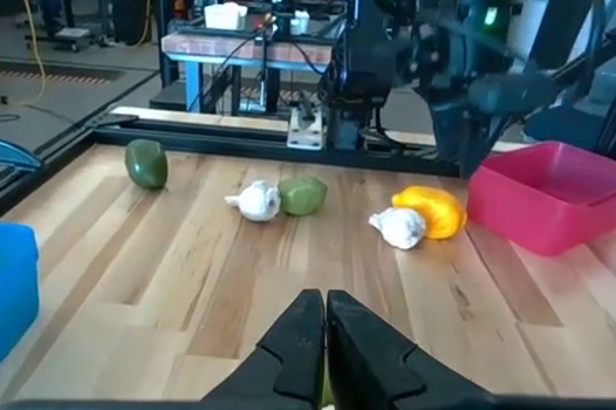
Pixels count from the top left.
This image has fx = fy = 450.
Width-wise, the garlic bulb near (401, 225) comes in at 4.7 centimetres.
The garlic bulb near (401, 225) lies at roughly 43.5 centimetres from the camera.
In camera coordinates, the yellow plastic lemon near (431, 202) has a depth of 46.4 centimetres.
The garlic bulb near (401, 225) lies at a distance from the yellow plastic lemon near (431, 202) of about 5.5 centimetres.
